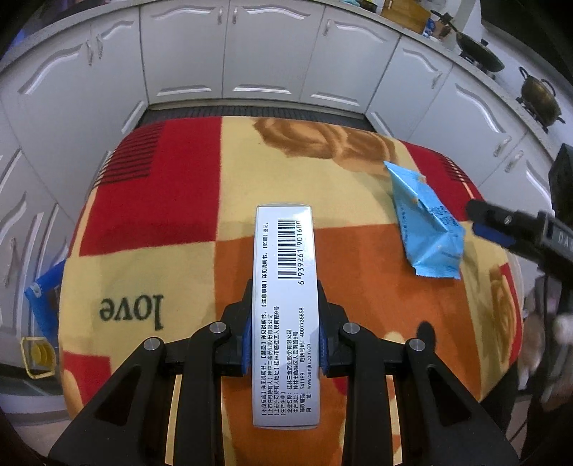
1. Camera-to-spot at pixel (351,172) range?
around 22.2 centimeters
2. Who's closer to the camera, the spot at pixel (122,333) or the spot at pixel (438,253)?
the spot at pixel (122,333)
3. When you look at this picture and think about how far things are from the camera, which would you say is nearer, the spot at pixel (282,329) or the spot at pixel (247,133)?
the spot at pixel (282,329)
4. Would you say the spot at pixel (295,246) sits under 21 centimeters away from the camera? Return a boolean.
true
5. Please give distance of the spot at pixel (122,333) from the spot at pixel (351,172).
around 25.3 centimeters
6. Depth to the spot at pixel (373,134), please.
around 27.8 centimeters
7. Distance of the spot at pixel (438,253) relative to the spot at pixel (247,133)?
around 22.8 centimeters
